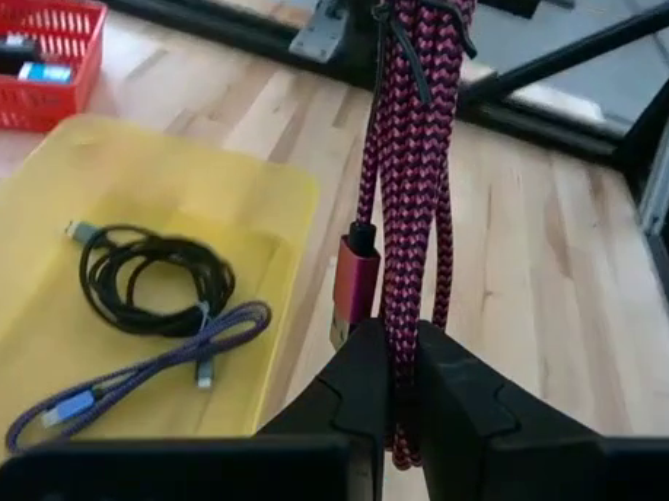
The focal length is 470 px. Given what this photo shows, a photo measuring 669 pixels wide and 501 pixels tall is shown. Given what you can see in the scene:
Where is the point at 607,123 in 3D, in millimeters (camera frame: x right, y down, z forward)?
(344, -161, 581)

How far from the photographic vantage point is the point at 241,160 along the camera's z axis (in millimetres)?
403

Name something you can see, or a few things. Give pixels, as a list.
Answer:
- coiled black cable [153, 273]
- purple looped cord [146, 373]

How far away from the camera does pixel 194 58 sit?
1.828ft

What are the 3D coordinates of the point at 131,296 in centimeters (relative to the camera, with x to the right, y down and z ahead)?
(-13.9, 3.2, 32.8)

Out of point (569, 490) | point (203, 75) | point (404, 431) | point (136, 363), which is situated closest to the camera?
point (569, 490)

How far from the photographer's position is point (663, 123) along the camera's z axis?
1.701 ft

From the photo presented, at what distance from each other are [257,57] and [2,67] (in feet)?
0.865

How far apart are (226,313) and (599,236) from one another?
15.46 inches

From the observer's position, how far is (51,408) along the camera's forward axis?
0.900 ft

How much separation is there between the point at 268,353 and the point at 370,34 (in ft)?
1.285

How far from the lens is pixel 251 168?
1.329 ft

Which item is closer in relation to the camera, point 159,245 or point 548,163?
point 159,245

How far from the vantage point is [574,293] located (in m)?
0.422

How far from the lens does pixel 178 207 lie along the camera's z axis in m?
0.396

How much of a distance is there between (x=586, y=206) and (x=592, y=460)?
553 millimetres

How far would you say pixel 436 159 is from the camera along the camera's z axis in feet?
0.292

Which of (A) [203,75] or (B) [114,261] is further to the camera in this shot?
(A) [203,75]
